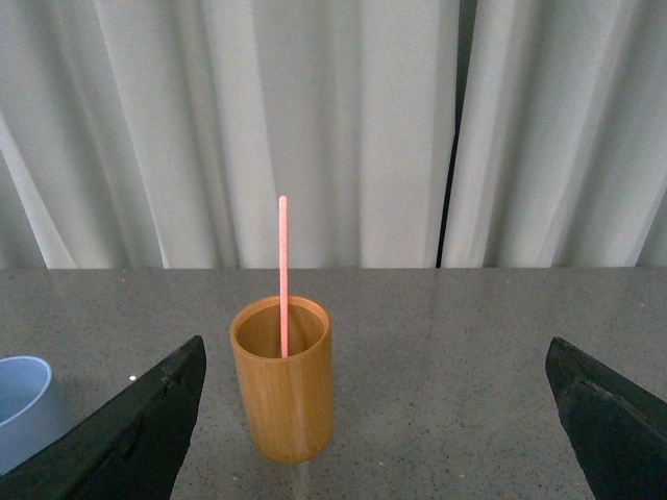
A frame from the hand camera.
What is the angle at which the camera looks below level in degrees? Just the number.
29
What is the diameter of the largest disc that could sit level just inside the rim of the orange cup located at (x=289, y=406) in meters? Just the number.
0.075
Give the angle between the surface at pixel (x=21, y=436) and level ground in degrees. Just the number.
85
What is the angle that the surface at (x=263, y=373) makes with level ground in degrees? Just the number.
88
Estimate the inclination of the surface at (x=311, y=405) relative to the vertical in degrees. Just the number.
2
